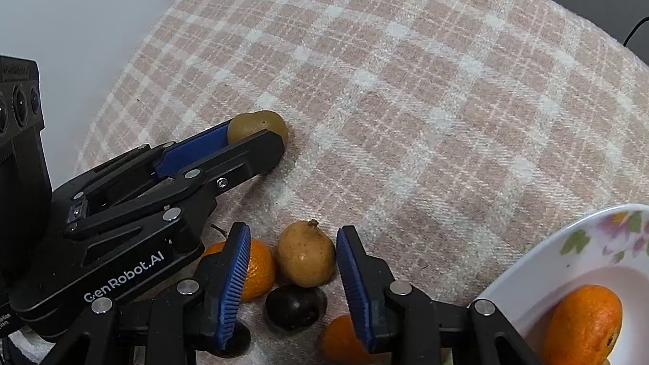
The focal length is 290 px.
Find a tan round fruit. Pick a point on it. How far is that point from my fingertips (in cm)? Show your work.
Where the fingertips would meet: pixel (292, 239), depth ≈ 12.9 cm
Tan round fruit: pixel (305, 253), depth ≈ 11.8 cm
Ahead = object depth - fingertip depth = 11.8 - 12.9 = -1.1 cm
Right of the fingertips ≈ 0.6 cm
Down from the fingertips ≈ 0.3 cm
Distance = √(ahead² + right² + down²) = √((-1.1)² + 0.6² + 0.3²) = 1.3 cm
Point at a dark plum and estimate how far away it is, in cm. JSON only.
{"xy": [295, 305], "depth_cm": 11.6}
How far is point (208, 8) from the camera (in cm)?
24.7
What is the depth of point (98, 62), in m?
0.262
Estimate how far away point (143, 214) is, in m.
0.098
